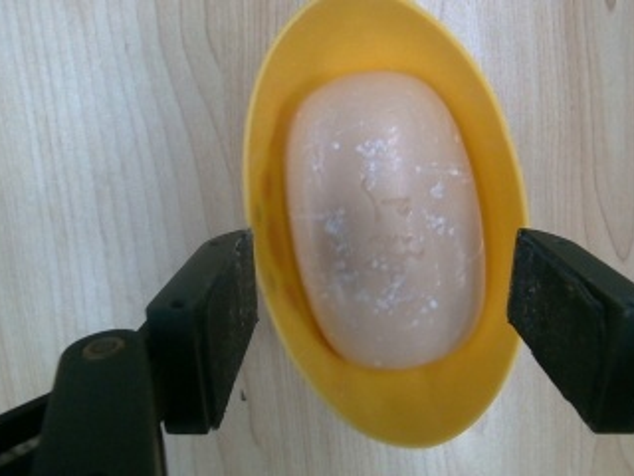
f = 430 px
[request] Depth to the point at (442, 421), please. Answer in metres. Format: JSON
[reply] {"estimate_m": 0.124}
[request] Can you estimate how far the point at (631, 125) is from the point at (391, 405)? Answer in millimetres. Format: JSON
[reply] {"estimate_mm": 143}
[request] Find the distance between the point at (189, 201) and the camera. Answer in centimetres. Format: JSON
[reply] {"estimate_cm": 17.8}
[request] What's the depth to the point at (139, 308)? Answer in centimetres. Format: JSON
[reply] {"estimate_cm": 18.4}
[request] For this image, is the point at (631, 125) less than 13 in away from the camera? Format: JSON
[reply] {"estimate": true}
